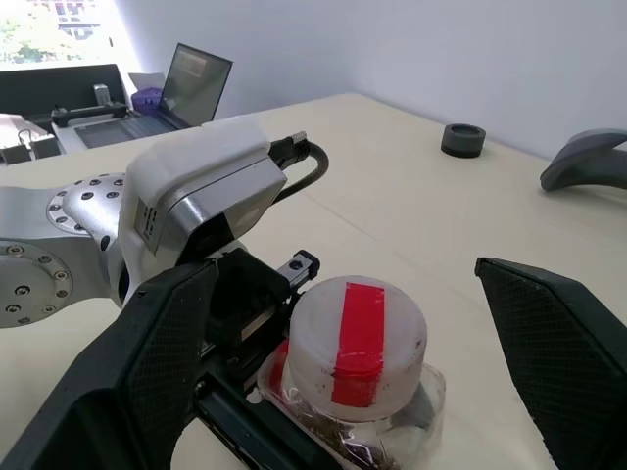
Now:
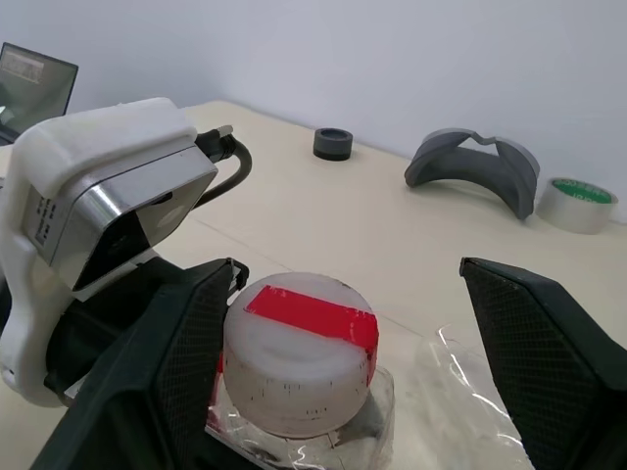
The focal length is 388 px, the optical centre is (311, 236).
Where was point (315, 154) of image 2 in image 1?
[443, 149]
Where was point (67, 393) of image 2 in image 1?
hidden
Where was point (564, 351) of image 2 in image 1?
on the gripper
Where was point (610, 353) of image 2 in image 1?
on the gripper
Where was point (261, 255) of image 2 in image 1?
[367, 248]
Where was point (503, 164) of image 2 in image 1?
out of view
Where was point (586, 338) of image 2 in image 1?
on the gripper
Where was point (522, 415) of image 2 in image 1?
on the gripper
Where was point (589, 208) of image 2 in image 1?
out of view
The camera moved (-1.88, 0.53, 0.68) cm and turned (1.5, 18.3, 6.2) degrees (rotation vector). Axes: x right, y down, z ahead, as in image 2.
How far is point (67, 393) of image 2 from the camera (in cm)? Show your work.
In image 1: hidden, so can't triangulate
Estimated depth ≈ 12.0 cm
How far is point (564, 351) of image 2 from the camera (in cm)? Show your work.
In image 1: it moves with the camera, so can't triangulate
Estimated depth ≈ 6.4 cm
